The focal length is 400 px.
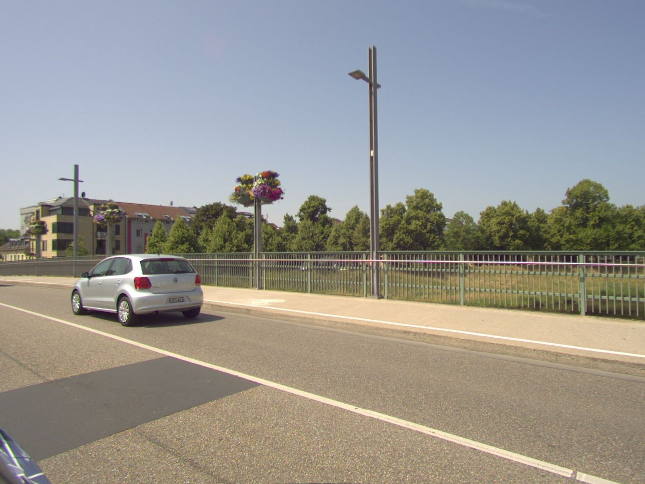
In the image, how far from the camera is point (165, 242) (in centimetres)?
6053

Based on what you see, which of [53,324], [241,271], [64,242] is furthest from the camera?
[64,242]

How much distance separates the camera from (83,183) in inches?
1021

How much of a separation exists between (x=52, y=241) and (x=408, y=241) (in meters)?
61.2

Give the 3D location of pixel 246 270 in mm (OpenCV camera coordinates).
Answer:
(-2835, 1019, 14922)

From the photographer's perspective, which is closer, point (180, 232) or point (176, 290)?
point (176, 290)

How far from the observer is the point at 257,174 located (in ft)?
46.3

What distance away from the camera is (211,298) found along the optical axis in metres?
8.17

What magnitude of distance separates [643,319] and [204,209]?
2825 inches

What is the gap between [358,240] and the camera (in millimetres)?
76465

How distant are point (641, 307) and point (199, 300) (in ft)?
27.5

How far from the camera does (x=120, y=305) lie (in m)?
8.14

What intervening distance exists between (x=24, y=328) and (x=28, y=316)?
1.90 meters

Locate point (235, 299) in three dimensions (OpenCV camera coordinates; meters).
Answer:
(-2.54, 1.63, 11.74)

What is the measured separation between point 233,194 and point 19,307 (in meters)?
7.18

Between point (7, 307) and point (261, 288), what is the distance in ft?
24.2

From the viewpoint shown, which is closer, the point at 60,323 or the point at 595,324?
the point at 595,324

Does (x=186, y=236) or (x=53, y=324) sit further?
(x=186, y=236)

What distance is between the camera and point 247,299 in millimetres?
11754

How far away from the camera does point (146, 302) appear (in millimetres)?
7425

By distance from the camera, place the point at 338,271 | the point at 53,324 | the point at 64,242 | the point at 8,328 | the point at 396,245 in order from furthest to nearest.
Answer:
the point at 396,245 → the point at 64,242 → the point at 338,271 → the point at 53,324 → the point at 8,328

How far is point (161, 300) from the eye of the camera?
7.50 m

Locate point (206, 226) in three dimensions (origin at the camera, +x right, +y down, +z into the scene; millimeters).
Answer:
(-20216, -2725, 69832)
